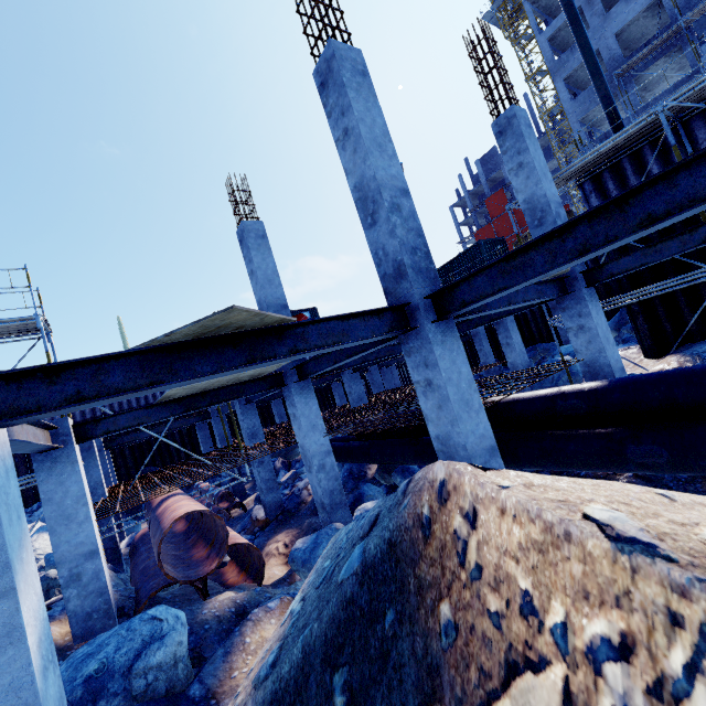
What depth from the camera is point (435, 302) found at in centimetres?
502

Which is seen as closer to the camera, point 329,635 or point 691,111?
point 329,635

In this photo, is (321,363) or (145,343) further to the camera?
(321,363)

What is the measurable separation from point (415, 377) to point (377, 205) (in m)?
2.58

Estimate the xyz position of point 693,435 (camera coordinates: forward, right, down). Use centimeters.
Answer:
(446, 430, 104)

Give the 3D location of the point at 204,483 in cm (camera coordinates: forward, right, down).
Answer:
(1811, -761, 671)

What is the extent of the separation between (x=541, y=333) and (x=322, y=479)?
58.2ft

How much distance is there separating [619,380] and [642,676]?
19.4 ft

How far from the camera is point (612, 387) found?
5375 mm

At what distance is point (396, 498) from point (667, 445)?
523 centimetres

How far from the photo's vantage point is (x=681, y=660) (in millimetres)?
639

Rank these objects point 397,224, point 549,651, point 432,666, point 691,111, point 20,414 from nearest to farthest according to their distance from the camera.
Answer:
point 549,651 < point 432,666 < point 20,414 < point 397,224 < point 691,111

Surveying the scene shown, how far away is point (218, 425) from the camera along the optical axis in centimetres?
1725

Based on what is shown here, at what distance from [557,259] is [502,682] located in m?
3.72

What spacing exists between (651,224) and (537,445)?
4184mm

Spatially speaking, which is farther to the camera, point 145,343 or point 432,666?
point 145,343

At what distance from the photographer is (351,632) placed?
112 centimetres

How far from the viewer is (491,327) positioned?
77.9 ft

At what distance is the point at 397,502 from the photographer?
1265 millimetres

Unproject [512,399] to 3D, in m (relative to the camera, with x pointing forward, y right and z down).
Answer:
(6.81, 3.08, 0.90)

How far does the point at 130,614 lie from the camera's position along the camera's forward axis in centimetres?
650

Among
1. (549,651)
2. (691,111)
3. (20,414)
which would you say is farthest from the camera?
(691,111)

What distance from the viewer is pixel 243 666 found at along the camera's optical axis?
4422 mm
